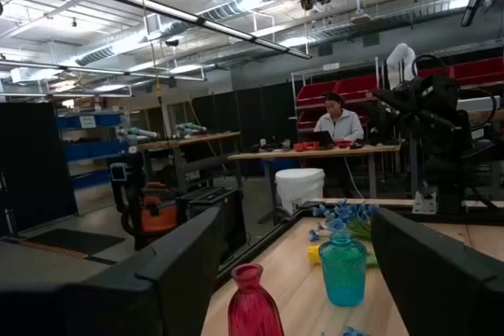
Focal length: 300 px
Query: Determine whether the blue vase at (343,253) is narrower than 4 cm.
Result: no
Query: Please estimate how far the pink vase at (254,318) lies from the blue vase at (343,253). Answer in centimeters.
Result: Best guess: 15.6 cm.
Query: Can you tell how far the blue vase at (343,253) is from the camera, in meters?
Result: It's roughly 0.426 m from the lens.
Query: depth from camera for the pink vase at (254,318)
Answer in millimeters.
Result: Around 340 mm.
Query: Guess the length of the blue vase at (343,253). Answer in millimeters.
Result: That's around 105 mm.
